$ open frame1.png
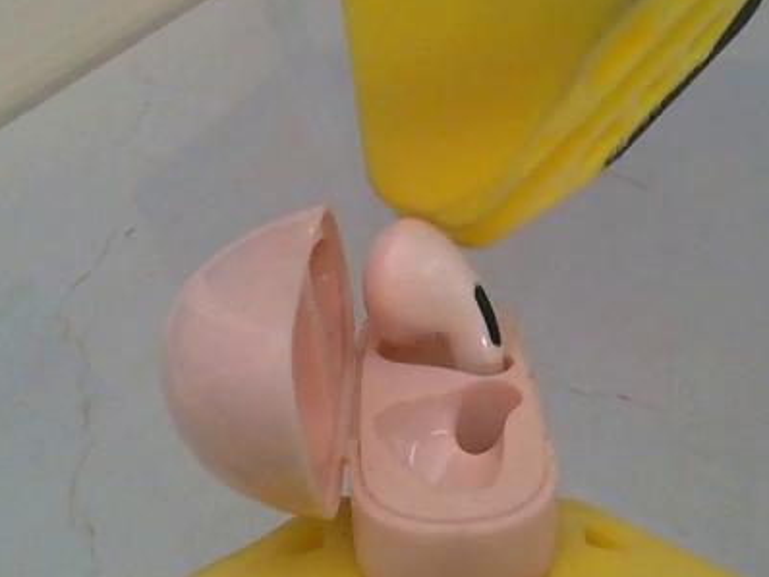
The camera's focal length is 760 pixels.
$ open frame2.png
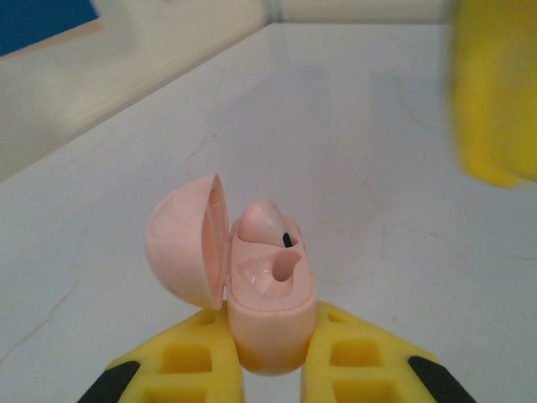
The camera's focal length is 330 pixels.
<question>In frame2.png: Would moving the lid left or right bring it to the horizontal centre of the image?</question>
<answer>Right</answer>
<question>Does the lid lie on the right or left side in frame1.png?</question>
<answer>Left</answer>
